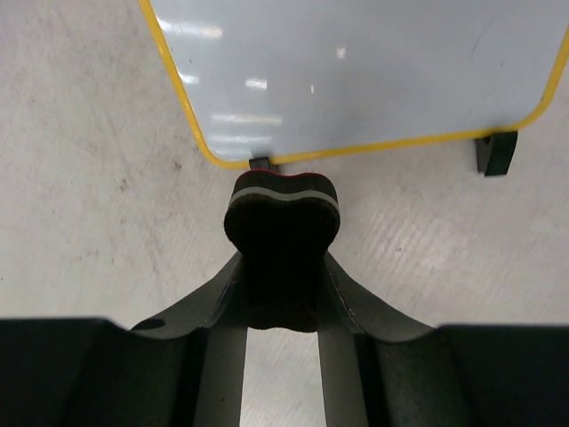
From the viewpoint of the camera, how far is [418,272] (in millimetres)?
247

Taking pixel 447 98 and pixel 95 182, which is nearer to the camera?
pixel 447 98

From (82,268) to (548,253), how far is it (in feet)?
1.163

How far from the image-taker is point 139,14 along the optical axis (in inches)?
10.51

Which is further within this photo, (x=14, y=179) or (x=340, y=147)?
(x=14, y=179)

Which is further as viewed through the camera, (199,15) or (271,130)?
(271,130)

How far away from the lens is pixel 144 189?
0.276 meters

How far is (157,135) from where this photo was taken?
0.271 m

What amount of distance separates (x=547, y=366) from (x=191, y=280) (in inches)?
10.43

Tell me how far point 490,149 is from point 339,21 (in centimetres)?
11.9

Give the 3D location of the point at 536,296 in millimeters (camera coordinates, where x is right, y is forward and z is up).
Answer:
(172, 235, -54)

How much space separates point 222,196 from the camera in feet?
0.873

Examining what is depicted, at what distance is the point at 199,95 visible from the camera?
0.203m

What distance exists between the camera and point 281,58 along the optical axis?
7.20 inches

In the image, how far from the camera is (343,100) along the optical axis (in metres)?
0.193

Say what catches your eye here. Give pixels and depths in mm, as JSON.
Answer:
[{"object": "black eraser block", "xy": [283, 218], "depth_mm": 119}, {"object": "whiteboard", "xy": [356, 71], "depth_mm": 182}]

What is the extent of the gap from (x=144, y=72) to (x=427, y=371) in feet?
0.965

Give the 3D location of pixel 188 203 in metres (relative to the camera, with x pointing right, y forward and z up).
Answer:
(-0.075, 0.271, 0.012)
